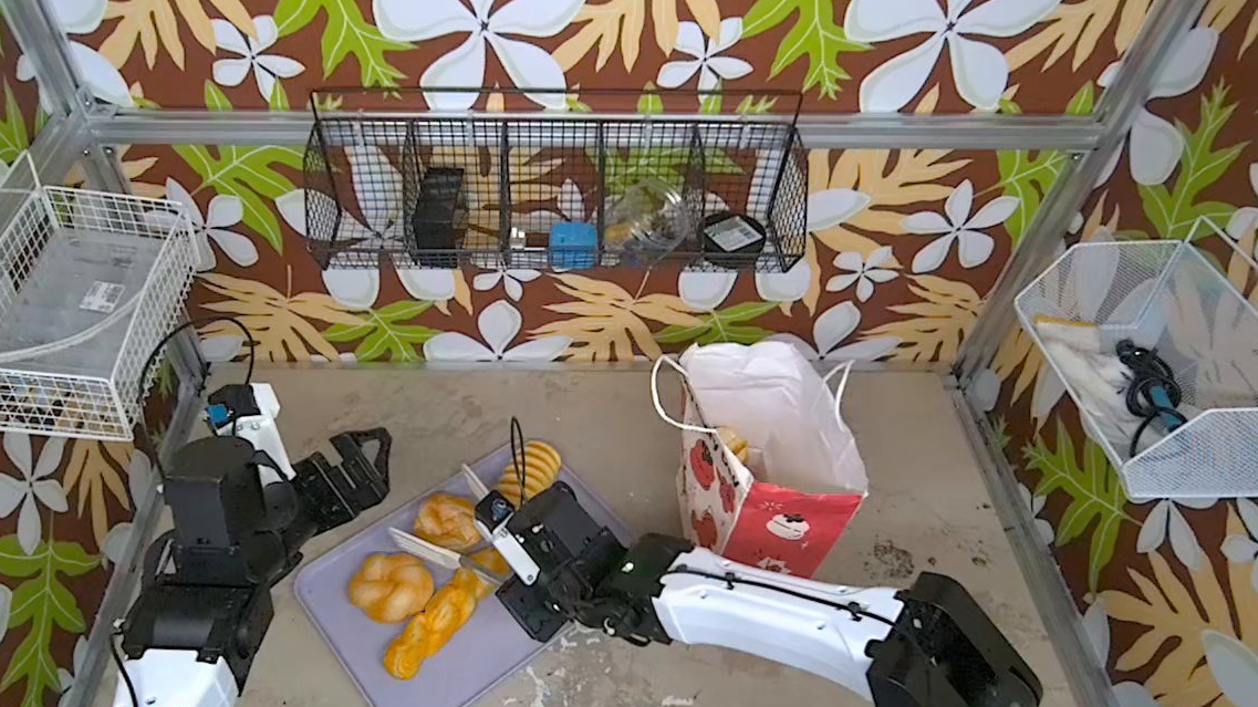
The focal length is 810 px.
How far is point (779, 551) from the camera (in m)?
0.853
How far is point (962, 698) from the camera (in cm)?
48.7
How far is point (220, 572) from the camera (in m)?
0.582
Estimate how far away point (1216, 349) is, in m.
0.817
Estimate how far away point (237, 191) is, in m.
1.050
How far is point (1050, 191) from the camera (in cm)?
104.2
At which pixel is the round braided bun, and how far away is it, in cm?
(388, 588), 96.0 cm
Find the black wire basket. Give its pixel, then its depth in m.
(411, 180), 0.994 m
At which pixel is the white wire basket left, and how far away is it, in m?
(63, 304), 0.810 m
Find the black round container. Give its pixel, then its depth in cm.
(735, 236), 97.4 cm
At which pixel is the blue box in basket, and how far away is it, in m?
(571, 245), 0.969 m
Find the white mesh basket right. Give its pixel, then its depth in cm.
(1196, 376), 83.4 cm
